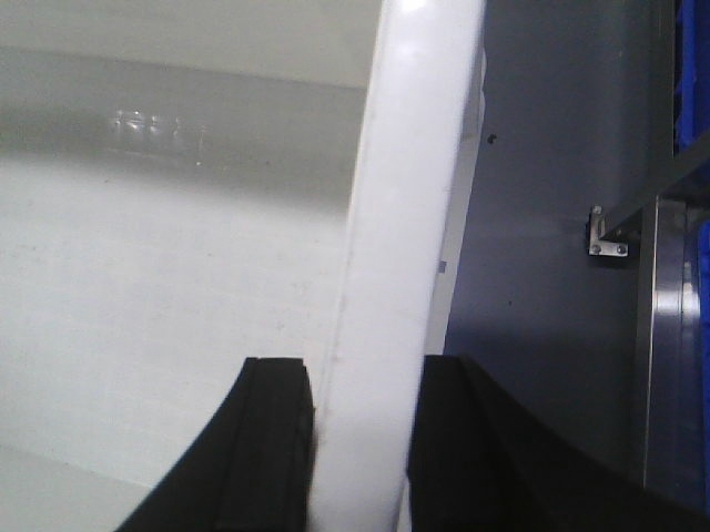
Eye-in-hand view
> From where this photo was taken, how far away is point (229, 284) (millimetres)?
It's about 324 millimetres away.
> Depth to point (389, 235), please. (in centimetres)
9.8 centimetres, roughly.
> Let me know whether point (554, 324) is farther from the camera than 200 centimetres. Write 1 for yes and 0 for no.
0
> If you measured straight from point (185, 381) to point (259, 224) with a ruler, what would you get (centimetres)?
It's about 10.2 centimetres.
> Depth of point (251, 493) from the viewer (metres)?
Close to 0.074 metres.
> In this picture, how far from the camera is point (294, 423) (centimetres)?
Its depth is about 9.0 centimetres.
